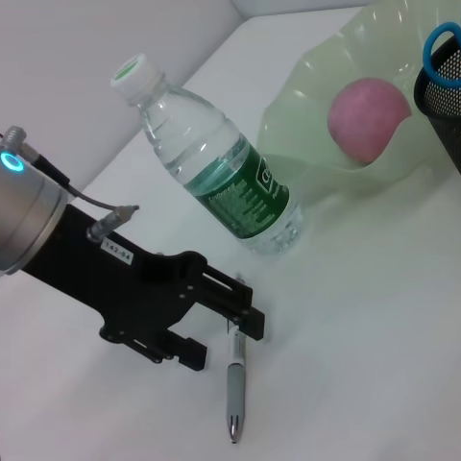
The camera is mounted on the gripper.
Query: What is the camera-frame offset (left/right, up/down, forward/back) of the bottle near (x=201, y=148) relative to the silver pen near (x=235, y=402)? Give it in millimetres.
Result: 28 mm left / 170 mm up / 26 mm forward
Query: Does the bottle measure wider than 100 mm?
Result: No
